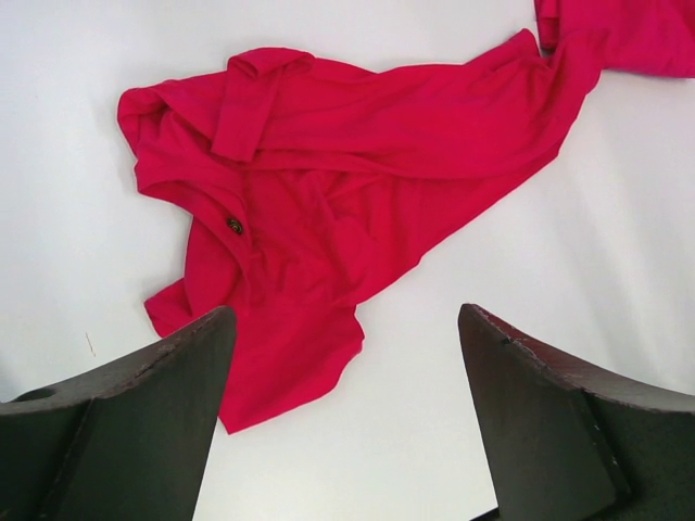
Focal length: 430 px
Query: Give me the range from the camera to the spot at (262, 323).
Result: approx. 43.5 cm
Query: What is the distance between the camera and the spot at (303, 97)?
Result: approx. 46.5 cm
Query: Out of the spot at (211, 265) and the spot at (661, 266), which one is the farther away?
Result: the spot at (661, 266)
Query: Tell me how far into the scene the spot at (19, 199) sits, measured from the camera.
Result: approx. 41.8 cm
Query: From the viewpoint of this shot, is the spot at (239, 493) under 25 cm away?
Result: no
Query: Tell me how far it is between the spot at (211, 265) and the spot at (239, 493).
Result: approx. 23.0 cm
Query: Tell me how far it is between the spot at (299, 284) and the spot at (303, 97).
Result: approx. 20.6 cm
